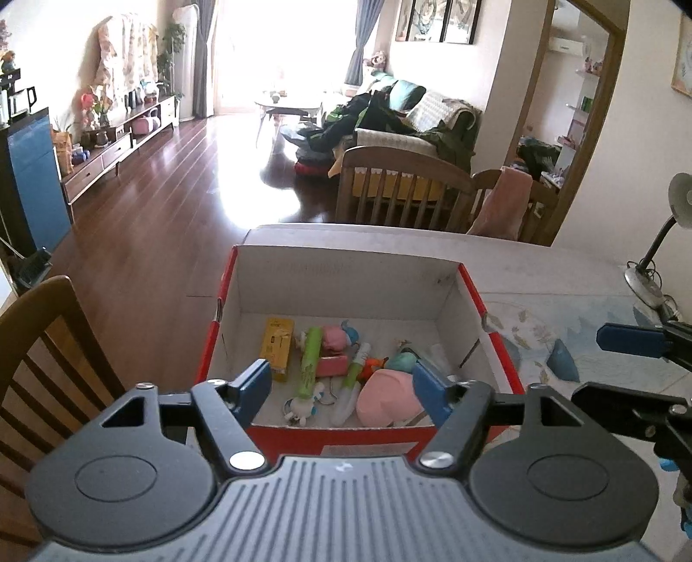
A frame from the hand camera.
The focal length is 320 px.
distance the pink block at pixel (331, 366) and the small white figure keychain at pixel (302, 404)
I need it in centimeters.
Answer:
5.9 cm
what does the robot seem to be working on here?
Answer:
sorting small items in a box
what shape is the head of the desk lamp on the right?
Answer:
round
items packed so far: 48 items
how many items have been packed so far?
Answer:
48 items have been packed so far.
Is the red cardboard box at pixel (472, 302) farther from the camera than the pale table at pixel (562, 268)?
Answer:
No
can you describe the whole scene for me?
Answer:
a gripper is hovering over an open box of small colourful items on a pale table, with wooden chairs around it. behind it is a bright living room with a dark shiny wood floor, a sofa piled with clothes and a low cabinet along the left wall.
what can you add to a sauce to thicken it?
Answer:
a cornstarch slurry
